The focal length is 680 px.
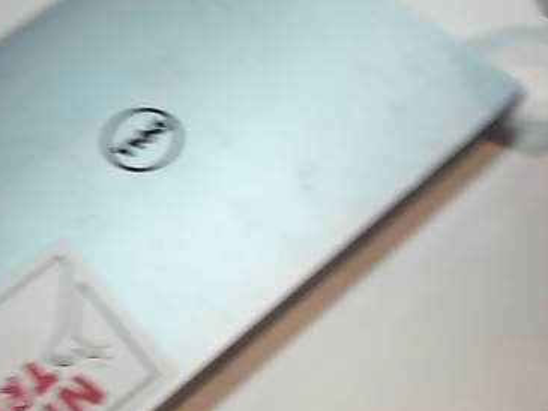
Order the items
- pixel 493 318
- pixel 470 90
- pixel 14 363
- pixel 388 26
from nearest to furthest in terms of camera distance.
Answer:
pixel 14 363 → pixel 493 318 → pixel 470 90 → pixel 388 26

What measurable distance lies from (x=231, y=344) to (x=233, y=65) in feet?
0.51

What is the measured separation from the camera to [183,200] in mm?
332

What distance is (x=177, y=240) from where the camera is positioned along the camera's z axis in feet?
1.05

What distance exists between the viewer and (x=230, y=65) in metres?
0.37

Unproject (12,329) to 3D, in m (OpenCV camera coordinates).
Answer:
(-0.118, 0.056, 0.302)

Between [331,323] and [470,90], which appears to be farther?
[470,90]

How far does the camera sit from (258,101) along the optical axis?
36.0 cm

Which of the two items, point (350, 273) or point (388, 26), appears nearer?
point (350, 273)

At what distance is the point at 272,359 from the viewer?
12.21 inches

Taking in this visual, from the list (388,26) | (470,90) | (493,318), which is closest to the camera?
(493,318)

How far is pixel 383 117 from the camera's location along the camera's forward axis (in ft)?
1.15

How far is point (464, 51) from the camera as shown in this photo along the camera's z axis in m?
0.37

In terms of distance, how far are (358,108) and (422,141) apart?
1.46 inches

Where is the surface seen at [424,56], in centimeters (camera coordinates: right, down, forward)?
(7.9, -7.8, 36.9)

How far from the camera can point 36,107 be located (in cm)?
36.5

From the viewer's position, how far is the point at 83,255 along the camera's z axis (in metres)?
0.32

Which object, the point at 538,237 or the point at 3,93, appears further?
the point at 3,93

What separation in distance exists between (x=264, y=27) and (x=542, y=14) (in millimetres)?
160

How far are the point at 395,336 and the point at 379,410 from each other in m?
0.04

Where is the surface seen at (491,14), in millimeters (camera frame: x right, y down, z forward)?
(125, -110, 409)

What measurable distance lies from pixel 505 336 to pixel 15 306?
22.4cm

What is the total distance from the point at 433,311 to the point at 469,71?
12.9 cm
